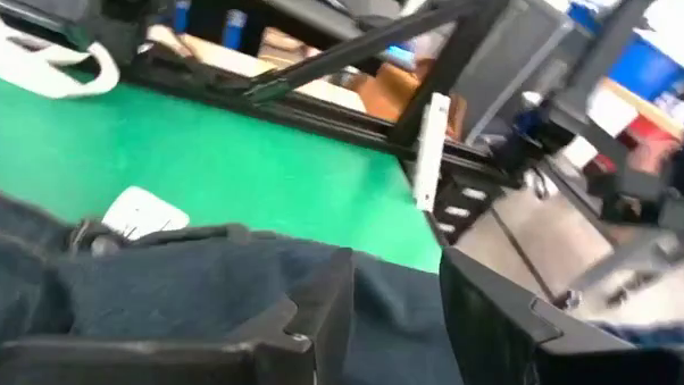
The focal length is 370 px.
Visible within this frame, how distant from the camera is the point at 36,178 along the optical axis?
0.27 m

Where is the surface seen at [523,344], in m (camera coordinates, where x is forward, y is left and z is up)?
(0.058, -0.029, -0.025)

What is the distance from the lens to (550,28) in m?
1.09

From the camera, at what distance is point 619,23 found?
52.6cm

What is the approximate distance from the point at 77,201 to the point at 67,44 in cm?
18.0

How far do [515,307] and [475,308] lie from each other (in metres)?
0.01

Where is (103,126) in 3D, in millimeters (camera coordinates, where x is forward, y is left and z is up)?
(332, 212, 59)

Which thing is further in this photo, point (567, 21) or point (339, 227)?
point (567, 21)

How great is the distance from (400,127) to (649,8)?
0.40 m

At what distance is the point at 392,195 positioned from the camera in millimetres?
457

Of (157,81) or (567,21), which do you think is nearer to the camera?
(157,81)

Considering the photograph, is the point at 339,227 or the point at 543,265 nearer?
the point at 339,227

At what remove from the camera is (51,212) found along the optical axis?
25.2cm

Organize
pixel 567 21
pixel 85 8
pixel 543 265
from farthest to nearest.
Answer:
1. pixel 543 265
2. pixel 567 21
3. pixel 85 8

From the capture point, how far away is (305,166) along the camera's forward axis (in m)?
0.42

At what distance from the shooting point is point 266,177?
378 millimetres

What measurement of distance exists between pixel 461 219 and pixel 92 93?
1.838ft

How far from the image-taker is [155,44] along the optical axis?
41.0 cm

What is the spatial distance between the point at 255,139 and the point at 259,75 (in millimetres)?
77

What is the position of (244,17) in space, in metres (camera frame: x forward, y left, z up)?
(0.678, 0.177, 0.319)

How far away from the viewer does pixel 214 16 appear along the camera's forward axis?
0.68 meters

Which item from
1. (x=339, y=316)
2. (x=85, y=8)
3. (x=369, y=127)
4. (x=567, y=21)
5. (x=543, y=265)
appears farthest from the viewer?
(x=543, y=265)

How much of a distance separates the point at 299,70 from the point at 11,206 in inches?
11.43
